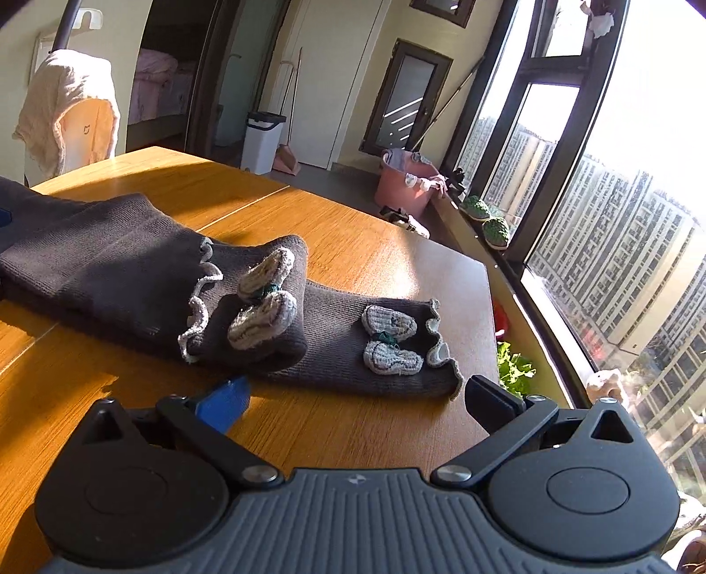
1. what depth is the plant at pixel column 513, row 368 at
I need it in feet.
2.8
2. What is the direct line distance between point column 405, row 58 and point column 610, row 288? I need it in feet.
6.6
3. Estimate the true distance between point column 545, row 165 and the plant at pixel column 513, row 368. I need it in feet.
3.1
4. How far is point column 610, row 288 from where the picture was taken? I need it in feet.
2.6
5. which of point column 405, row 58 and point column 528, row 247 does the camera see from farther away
point column 405, row 58
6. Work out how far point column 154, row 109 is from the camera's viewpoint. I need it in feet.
4.9
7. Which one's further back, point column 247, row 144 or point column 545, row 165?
point column 247, row 144
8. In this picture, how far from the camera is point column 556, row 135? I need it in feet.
3.7
